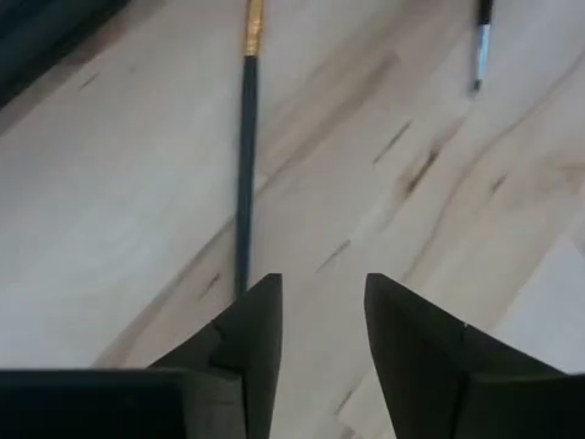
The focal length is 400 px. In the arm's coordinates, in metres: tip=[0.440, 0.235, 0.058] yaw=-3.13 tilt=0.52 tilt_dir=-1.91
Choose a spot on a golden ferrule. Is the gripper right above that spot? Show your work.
Golden ferrule: pixel (254, 28)
Spot straight below the gripper: (289, 286)
Error right in the picture ≈ -0.018 m
Error up in the picture ≈ 0.115 m
Picture right, in the arm's axes = (cos(yaw), sin(yaw)) = (cos(-3.13), sin(-3.13)) = (-1.000, -0.012)
Picture up, in the arm's axes = (-sin(yaw), cos(yaw)) = (0.012, -1.000)
Move = error right × picture right + error up × picture up = -0.018 × (-1.000, -0.012) + 0.115 × (0.012, -1.000) = (0.019, -0.115) m
Target = tip + move = (0.440, 0.235) + (0.019, -0.115) = (0.459, 0.120) m
Length of the move = √(0.019² + (-0.115)²) = 0.117 m
Lined up (within 0.02 m)? 0.117 ≥ 0.02, so no
